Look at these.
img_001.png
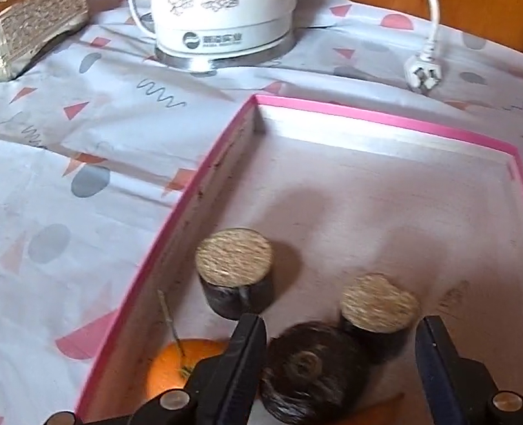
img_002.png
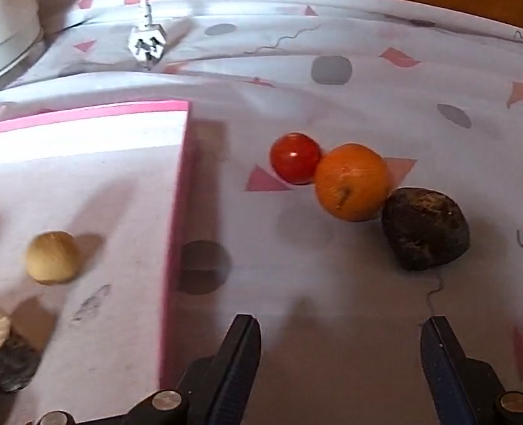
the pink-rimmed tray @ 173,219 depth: 17.1cm.
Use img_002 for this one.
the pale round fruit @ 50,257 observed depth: 16.9cm.
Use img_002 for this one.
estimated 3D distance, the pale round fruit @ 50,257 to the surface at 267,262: 10.6cm.
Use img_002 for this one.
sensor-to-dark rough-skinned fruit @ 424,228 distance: 17.9cm.
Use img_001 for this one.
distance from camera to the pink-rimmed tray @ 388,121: 25.7cm.
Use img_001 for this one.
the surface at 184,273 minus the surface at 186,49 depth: -15.8cm.
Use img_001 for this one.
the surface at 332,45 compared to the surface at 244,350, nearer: The surface at 244,350.
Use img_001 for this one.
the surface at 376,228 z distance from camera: 21.9cm.
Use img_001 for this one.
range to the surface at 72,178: 26.2cm.
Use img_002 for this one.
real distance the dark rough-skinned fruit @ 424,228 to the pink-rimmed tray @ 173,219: 11.8cm.
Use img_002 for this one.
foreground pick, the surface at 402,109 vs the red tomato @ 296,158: The red tomato @ 296,158.
